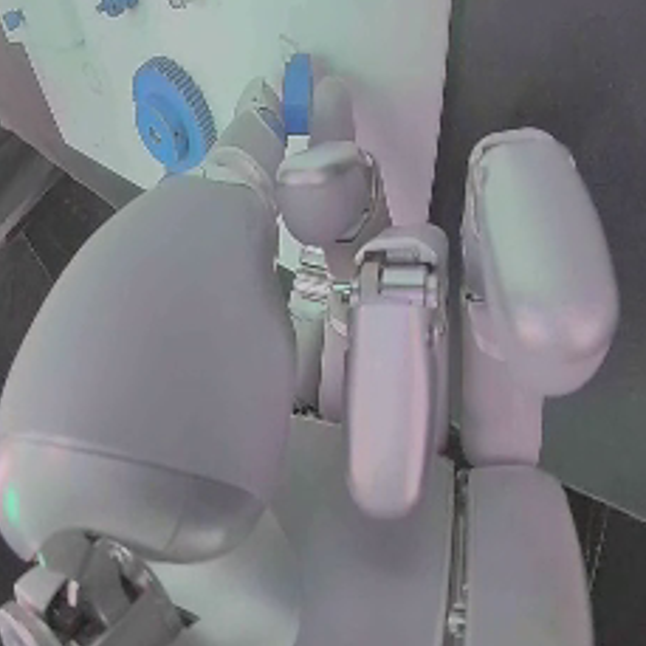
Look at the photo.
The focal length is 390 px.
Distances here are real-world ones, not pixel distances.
how far away is point (551, 100) from point (559, 452) Answer: about 18.2 cm
how far away is point (170, 32) from the camera in this shot Answer: about 15.2 cm
Please determine how far apart point (145, 117) and point (348, 88) are. Answer: about 12.1 cm
Depth estimate for point (551, 100), please. Answer: about 10.1 cm
